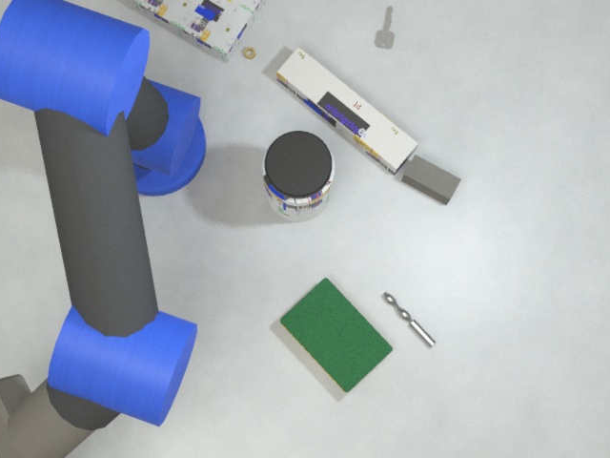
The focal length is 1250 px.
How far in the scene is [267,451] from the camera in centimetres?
142.7

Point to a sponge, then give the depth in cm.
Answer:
(335,335), 142.1 cm

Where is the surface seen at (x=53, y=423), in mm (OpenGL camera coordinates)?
(-221, -171, -1094)

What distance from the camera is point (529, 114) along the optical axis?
1.489m

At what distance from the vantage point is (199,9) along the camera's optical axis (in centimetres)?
146.5

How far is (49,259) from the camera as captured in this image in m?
1.460

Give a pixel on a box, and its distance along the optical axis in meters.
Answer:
(346, 111), 1.450 meters

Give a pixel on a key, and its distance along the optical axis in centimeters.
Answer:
[385,32], 149.9 centimeters

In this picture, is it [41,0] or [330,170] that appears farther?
[330,170]

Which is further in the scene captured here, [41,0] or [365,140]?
[365,140]

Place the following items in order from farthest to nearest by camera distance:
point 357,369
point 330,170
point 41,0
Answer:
point 357,369
point 330,170
point 41,0

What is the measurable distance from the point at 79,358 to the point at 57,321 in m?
0.430

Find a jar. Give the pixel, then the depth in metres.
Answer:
(298, 176), 1.322 metres

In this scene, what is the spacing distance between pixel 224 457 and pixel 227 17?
51.1cm

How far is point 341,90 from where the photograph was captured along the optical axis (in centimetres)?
145.4

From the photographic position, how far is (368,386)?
1439 millimetres

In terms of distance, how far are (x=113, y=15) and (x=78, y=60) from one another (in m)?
0.567

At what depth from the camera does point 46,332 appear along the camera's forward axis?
4.746 ft

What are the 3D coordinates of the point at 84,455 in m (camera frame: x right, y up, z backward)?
(-0.253, -0.259, -1.425)

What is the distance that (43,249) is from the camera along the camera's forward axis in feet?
4.794

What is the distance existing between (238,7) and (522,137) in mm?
371
